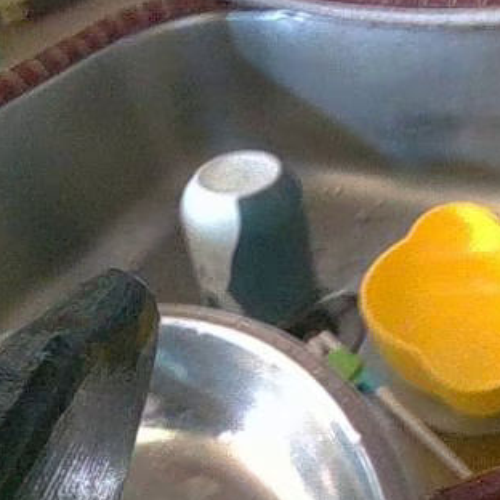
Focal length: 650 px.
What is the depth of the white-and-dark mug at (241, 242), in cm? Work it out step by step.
Actual size: about 7.6 cm
Opposite edges: (190, 252), (308, 231)
Size in pixels = sqrt((308 - 190)^2 + (252 - 231)^2) = 120 px
Depth = focal length * actual size / size in pixels = 650 * 7.6 / 120 = 41.2 cm
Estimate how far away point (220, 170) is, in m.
0.40
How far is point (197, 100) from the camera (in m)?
0.50
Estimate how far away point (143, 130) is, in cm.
50.0
